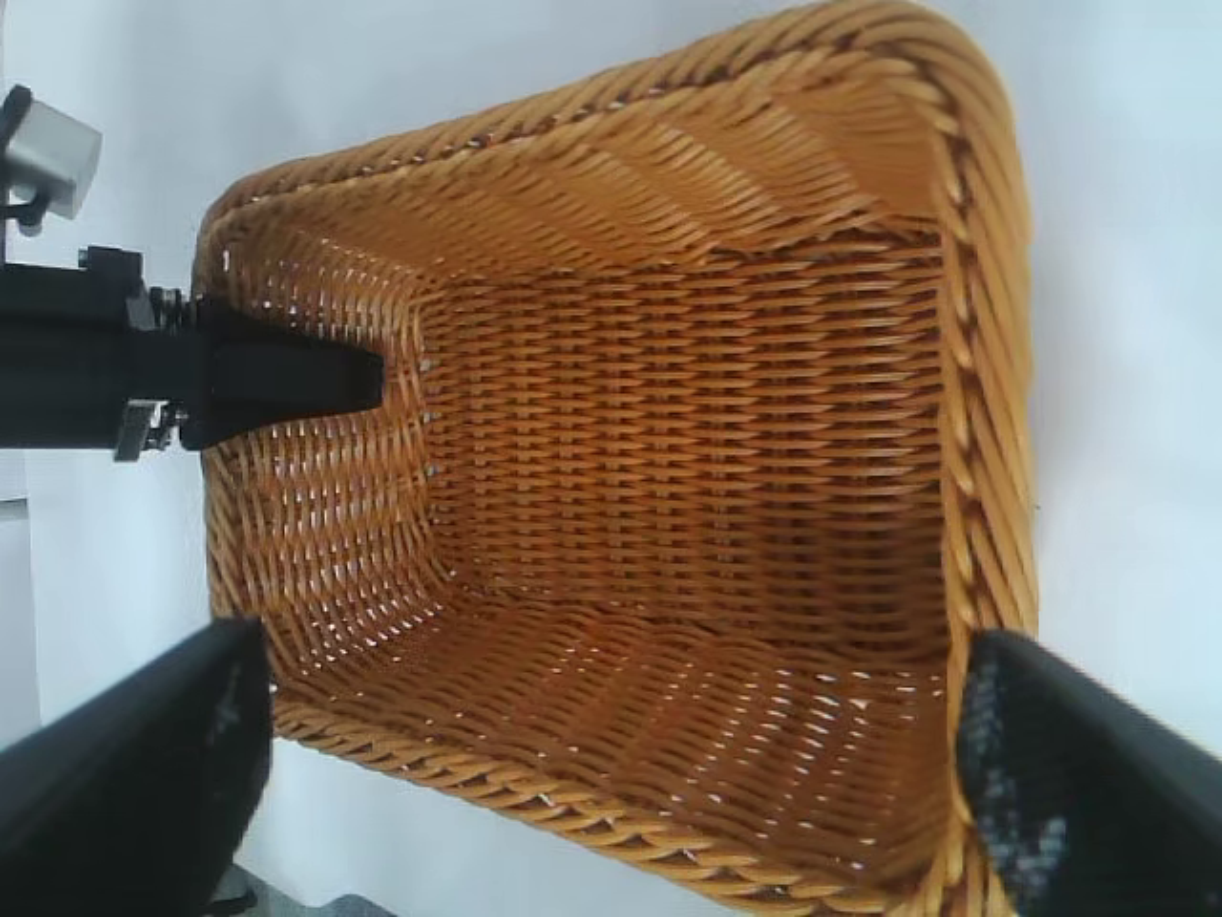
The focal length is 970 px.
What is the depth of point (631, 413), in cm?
32.5
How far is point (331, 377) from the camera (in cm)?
34.2
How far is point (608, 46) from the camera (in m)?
0.33
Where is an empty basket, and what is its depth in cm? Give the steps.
Position in the image: (575, 117)
Edges: (607, 71), (625, 861)
Size in pixels = √((625 - 607)² + (861 - 71)²) = 790 px
True size ≈ 18.7 cm
Distance from the camera = focal length × true size / size in pixels = 970 × 18.7 / 790 = 23.0 cm
